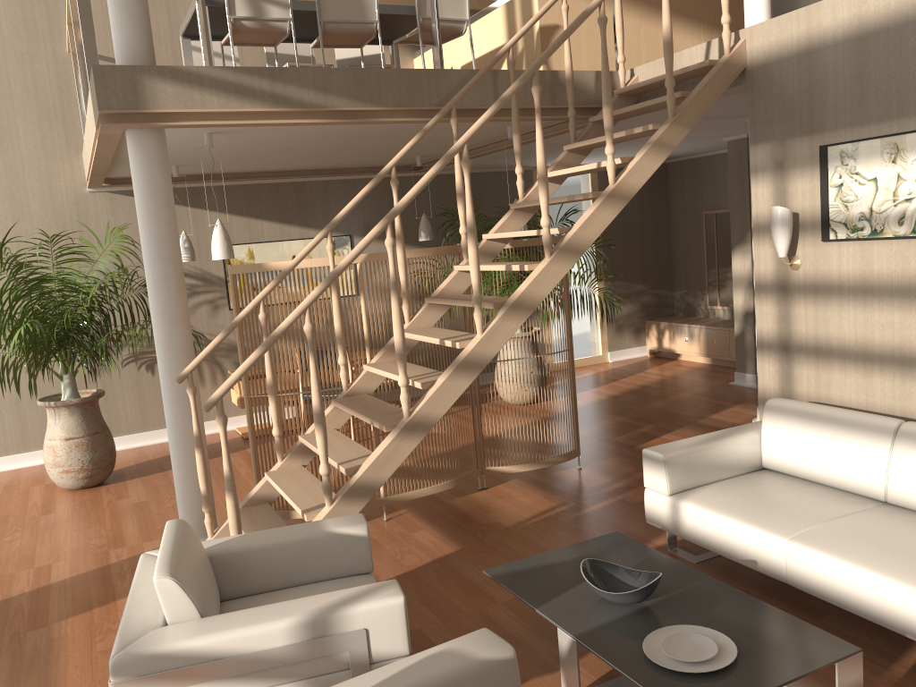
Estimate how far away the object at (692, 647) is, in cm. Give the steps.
Endpoints: (661, 643), (717, 651)
Actual size ≈ 18.4 cm
Size in the image = √((717 - 661)² + (651 - 643)²) = 57 px
Focal length ≈ 790 px
Distance from the camera = focal length × actual size / size in the image = 790 × 18.4 / 57 = 255.0 cm
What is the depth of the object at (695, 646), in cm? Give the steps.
Endpoints: (642, 645), (737, 652)
Actual size ≈ 31.1 cm
Size in the image = √((737 - 642)² + (652 - 645)²) = 95 px
Distance from the camera = focal length × actual size / size in the image = 790 × 31.1 / 95 = 258.6 cm
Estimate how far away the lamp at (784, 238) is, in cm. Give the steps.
Endpoints: (781, 206), (792, 270)
Actual size ≈ 34.6 cm
Size in the image = √((792 - 781)² + (270 - 206)²) = 65 px
Distance from the camera = focal length × actual size / size in the image = 790 × 34.6 / 65 = 420.5 cm
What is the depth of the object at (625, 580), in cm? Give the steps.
Endpoints: (580, 569), (657, 585)
Actual size ≈ 29.5 cm
Size in the image = √((657 - 580)² + (585 - 569)²) = 79 px
Distance from the camera = focal length × actual size / size in the image = 790 × 29.5 / 79 = 295.0 cm
